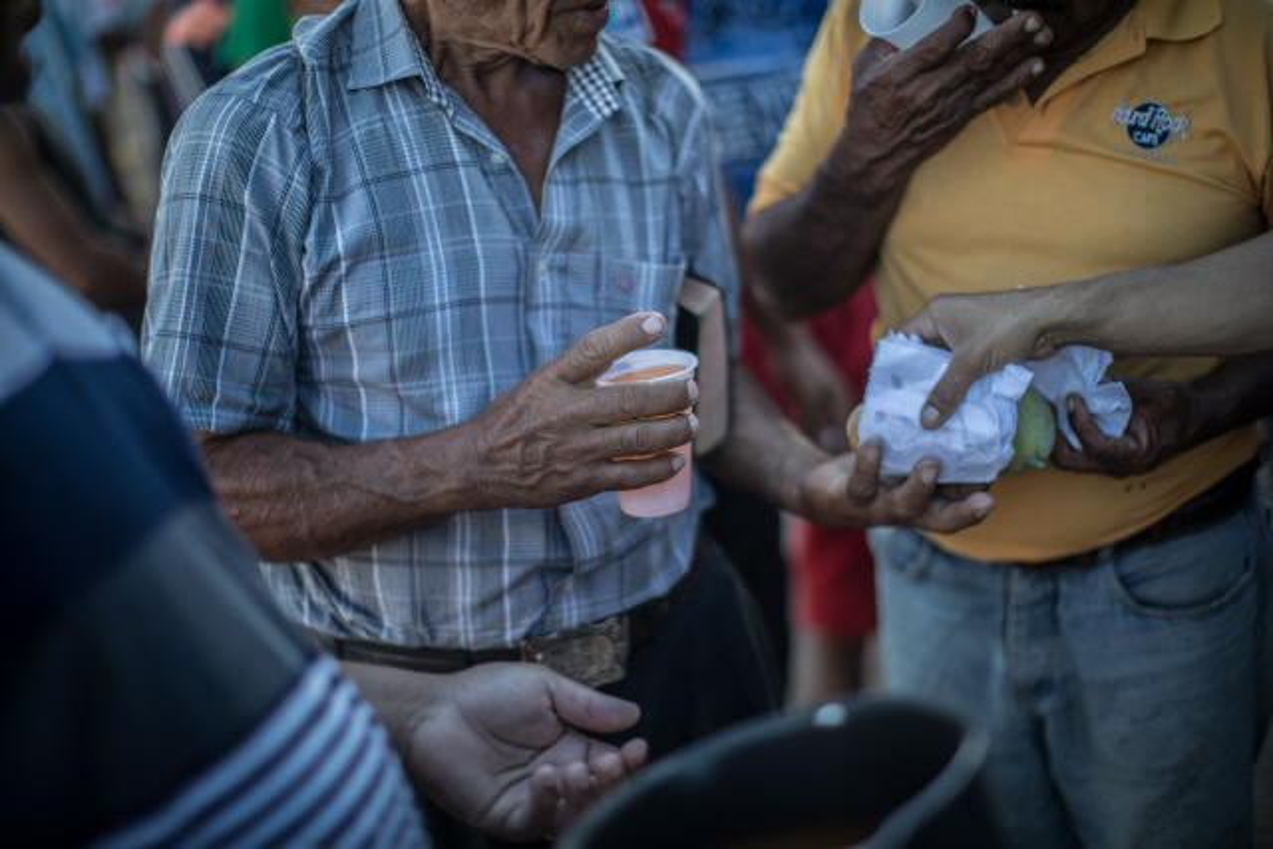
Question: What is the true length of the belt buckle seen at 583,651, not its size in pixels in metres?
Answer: Around 0.07 m.

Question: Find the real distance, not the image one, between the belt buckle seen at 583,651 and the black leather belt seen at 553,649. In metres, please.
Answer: Around 0.02 m.

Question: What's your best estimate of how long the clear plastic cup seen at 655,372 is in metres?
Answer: Around 0.11 m.

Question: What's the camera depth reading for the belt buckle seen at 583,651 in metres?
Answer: Around 0.88 m.

